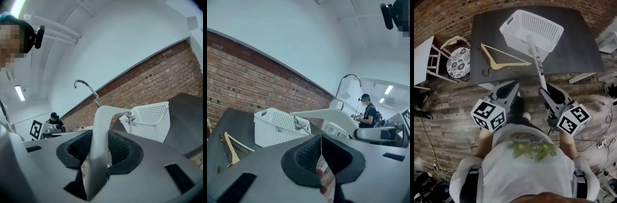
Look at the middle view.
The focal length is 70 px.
[request] Could you work out the distance between pixel (x=327, y=64) and the basket at (x=279, y=127)?
[reply] 124.7 cm or so.
[request] Is the basket at (x=279, y=127) farther from the camera than pixel (x=261, y=70), or is it the other way around?
[reply] Pixel (x=261, y=70) is the farther one.
[request] What depth would a depth sensor at the camera report for pixel (x=327, y=64)?
[reply] About 115.1 cm.
